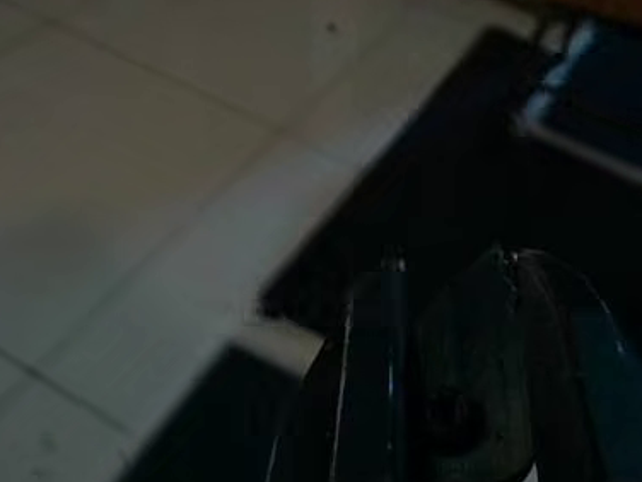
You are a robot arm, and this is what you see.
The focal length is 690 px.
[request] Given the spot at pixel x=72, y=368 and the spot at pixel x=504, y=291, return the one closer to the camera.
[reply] the spot at pixel x=504, y=291
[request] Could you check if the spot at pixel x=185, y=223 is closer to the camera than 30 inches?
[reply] no
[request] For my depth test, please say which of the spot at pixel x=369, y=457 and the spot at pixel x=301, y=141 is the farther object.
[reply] the spot at pixel x=301, y=141
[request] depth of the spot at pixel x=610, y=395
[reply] 2.8 inches
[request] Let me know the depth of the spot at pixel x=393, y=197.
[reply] 44.3 inches
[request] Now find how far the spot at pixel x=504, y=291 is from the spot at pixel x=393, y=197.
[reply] 40.7 inches
